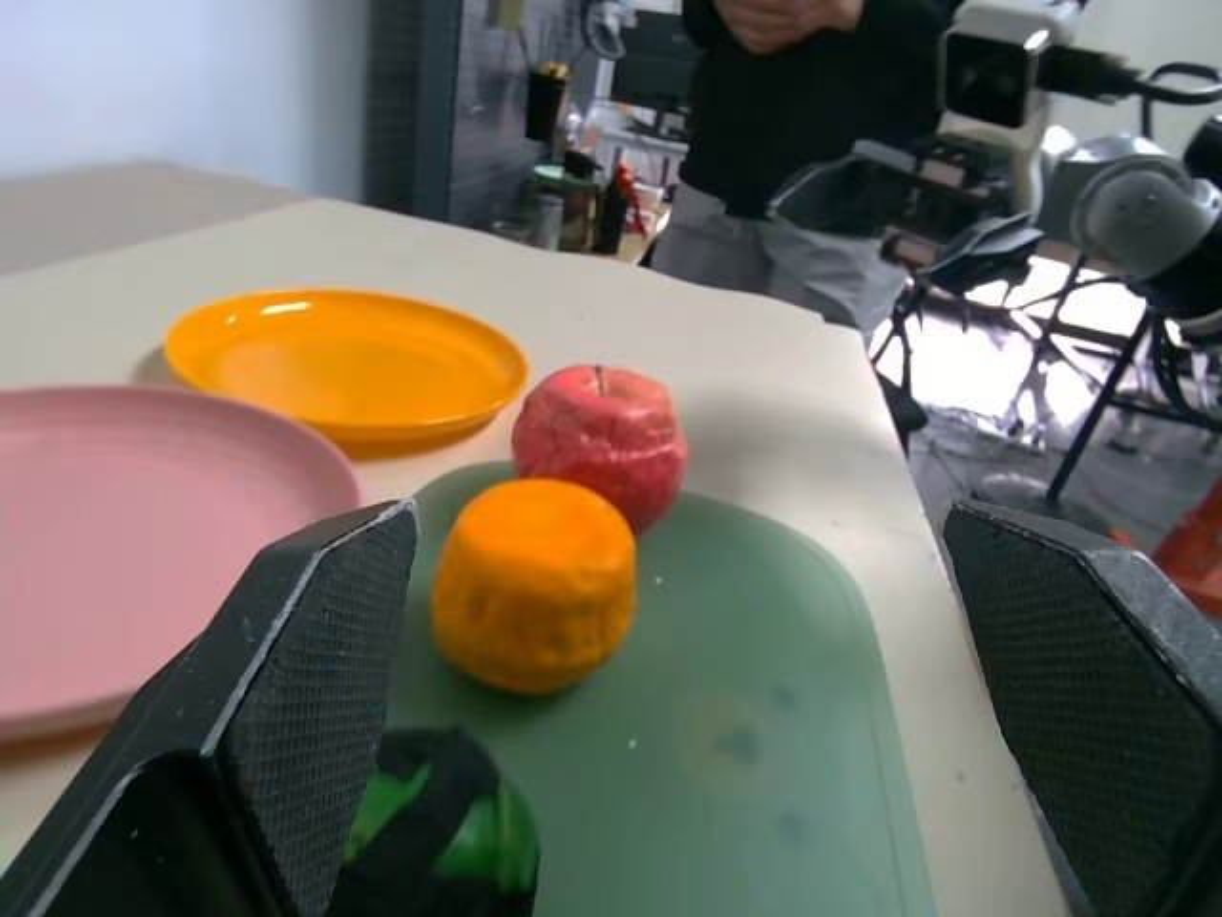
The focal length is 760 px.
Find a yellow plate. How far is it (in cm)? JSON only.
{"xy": [371, 367], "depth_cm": 46.1}
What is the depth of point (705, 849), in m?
0.215
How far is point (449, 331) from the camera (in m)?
0.517
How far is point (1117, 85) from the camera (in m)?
0.301
